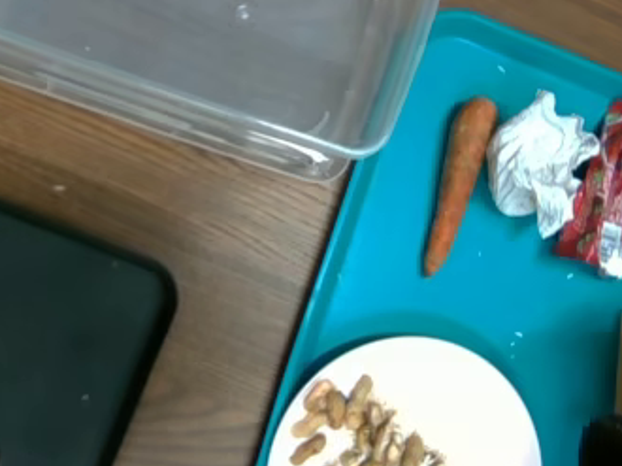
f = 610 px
- If a perception system reported the orange carrot at pixel (474, 123)'s side relative to the gripper in the camera view with left and right swapped by a bug, which side would it report, right or left?
a. right
b. left
- b. left
- If the red wrapper at pixel (596, 236) stays put and the orange carrot at pixel (474, 123) is nudged so they touch, which way is the orange carrot at pixel (474, 123) nudged, right or left, as the camera sees it?
a. left
b. right
- b. right
- If the gripper sweeps from the far left of the camera view to the far right, does it pass the red wrapper at pixel (596, 236) before or after passing its current position?
a. before
b. after
- b. after
- To crop the red wrapper at pixel (596, 236) out of the photo while keeping the orange carrot at pixel (474, 123), which edge should you trim from: bottom or top?
a. top
b. bottom
- b. bottom
